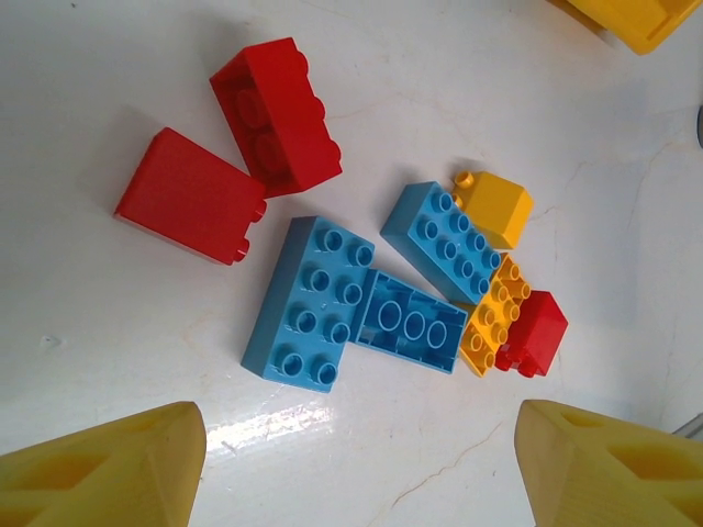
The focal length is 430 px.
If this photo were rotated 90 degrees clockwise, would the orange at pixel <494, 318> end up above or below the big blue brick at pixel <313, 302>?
Below.
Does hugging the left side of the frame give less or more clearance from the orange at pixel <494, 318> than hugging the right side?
More.
